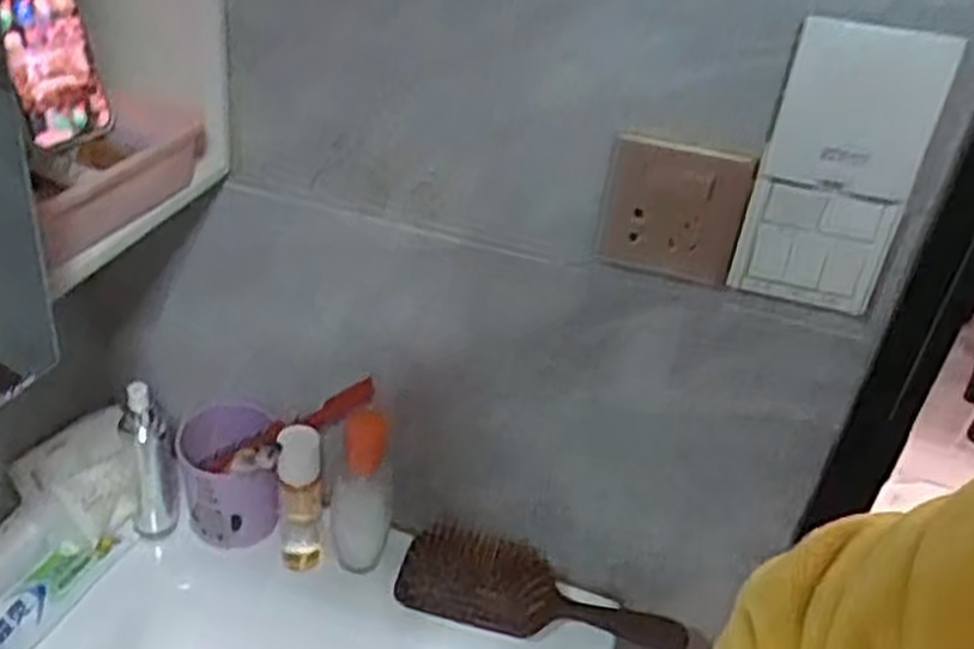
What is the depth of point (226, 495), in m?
0.760
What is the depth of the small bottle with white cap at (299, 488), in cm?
76.2
